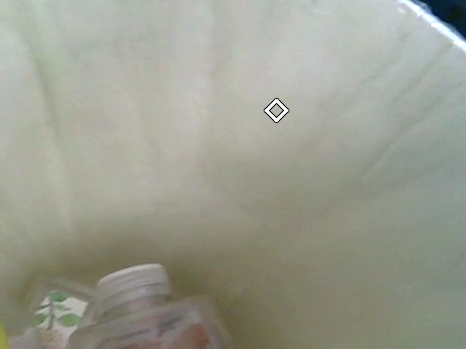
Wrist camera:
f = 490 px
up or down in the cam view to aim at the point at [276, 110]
up
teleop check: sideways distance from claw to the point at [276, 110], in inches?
right: 0.4 inches
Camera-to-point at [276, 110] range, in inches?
~6.2 inches
